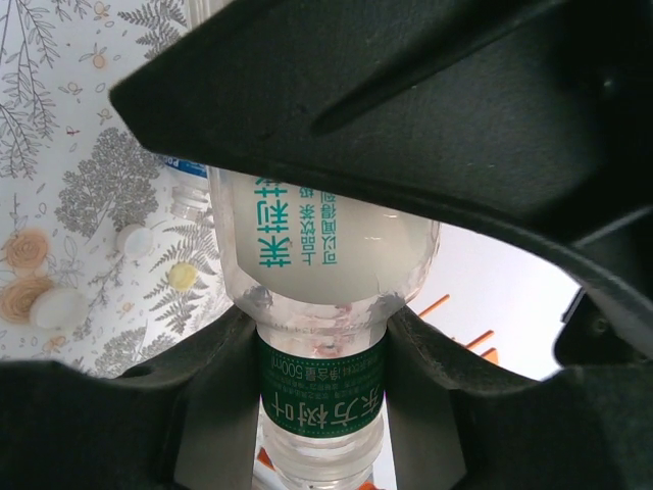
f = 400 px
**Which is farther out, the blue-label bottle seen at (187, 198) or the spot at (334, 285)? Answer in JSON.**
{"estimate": "blue-label bottle seen at (187, 198)"}

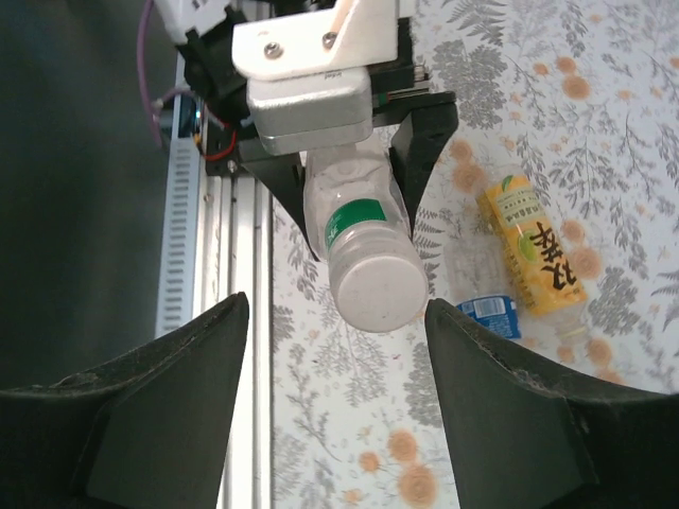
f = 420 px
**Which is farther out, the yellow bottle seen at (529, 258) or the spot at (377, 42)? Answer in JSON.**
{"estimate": "yellow bottle seen at (529, 258)"}

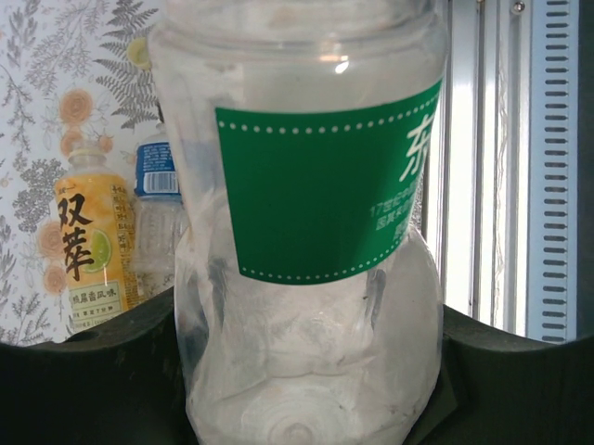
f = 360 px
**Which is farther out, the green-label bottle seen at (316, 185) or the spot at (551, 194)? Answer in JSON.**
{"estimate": "spot at (551, 194)"}

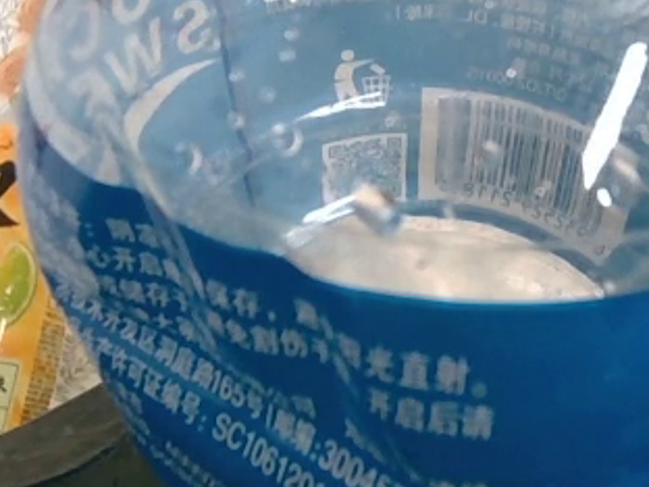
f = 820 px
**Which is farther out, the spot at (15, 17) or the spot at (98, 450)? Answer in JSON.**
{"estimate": "spot at (15, 17)"}

